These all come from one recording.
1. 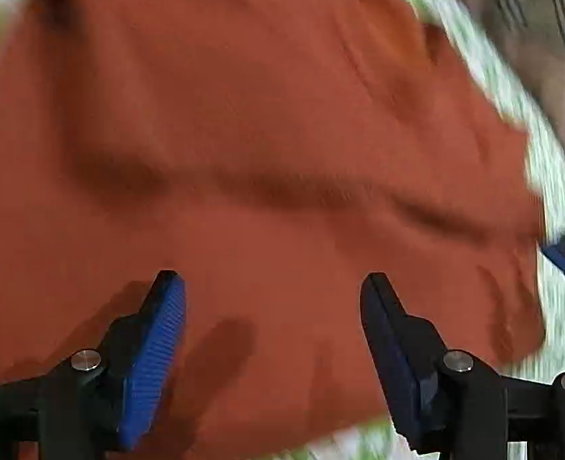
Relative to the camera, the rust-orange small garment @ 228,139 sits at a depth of 16.6 centimetres.
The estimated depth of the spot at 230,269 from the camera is 17.7 centimetres.
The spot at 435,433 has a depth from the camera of 7.1 centimetres.
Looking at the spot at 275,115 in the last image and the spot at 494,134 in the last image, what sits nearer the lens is the spot at 275,115 in the last image.
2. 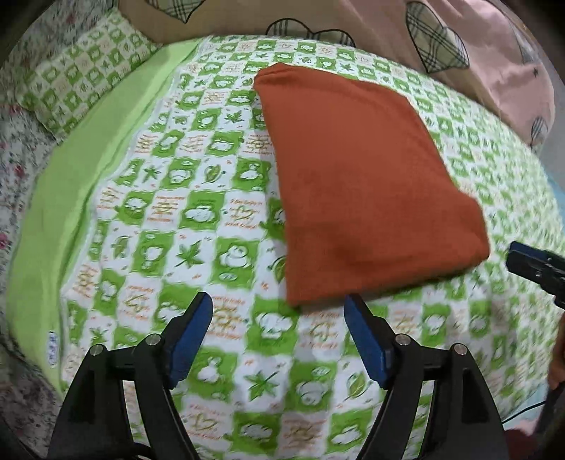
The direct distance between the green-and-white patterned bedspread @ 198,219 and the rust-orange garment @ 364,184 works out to 15.5 centimetres.
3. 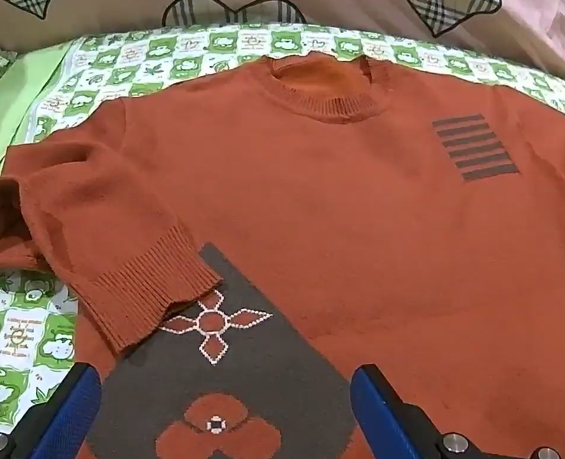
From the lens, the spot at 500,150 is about 31.1 centimetres away.
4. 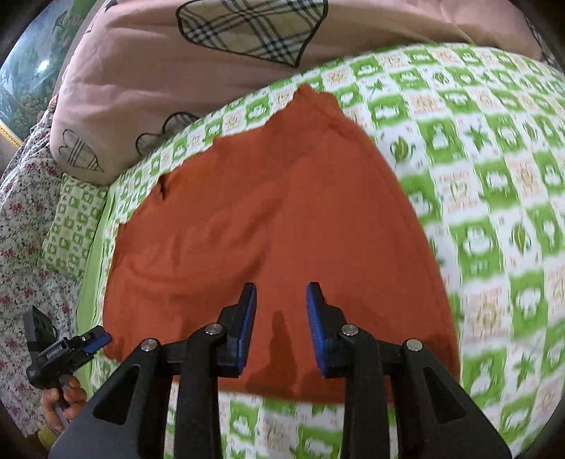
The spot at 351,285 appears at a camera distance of 14.4 centimetres.
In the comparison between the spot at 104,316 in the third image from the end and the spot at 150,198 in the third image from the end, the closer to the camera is the spot at 104,316 in the third image from the end.
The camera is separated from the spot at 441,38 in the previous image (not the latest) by 42.4 centimetres.
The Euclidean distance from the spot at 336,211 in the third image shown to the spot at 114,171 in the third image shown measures 17.0 centimetres.
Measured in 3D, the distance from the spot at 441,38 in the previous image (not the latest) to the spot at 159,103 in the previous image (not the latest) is 38.5 centimetres.
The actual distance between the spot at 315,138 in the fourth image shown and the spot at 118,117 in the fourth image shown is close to 40.7 centimetres.
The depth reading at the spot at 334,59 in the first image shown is 21.0 centimetres.
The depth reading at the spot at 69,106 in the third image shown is 35.4 centimetres.
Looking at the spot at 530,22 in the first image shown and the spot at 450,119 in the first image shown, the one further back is the spot at 530,22 in the first image shown.
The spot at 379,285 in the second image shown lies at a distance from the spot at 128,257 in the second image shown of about 22.6 centimetres.
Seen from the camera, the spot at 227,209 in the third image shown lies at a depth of 25.7 centimetres.
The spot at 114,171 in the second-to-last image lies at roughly 25.8 centimetres from the camera.
